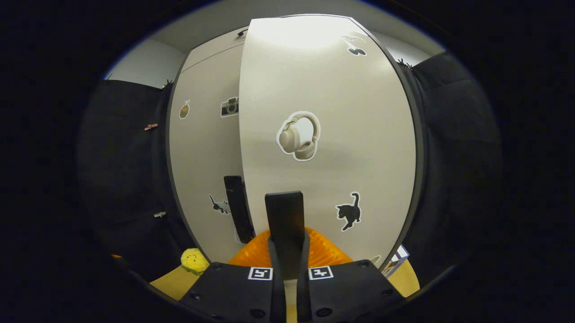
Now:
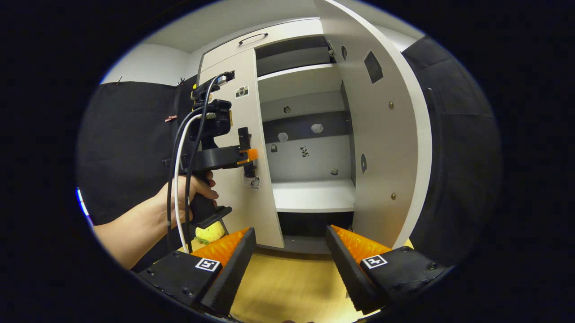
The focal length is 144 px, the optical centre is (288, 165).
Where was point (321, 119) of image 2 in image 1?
hidden
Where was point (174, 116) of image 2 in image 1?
[154, 124]
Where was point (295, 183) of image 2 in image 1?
hidden
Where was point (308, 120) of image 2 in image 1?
hidden
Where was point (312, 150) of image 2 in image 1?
hidden
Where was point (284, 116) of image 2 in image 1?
hidden
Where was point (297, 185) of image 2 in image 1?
hidden
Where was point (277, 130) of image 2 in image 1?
hidden
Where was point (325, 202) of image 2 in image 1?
hidden
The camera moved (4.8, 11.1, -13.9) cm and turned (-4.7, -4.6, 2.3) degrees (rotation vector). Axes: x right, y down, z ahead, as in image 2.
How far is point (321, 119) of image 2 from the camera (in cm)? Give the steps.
Same point in image 1: hidden, so can't triangulate
Depth ≈ 60.0 cm
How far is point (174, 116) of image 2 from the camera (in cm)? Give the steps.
Same point in image 1: (154, 124)
Lens distortion: too large to triangulate
Depth ≈ 78.2 cm
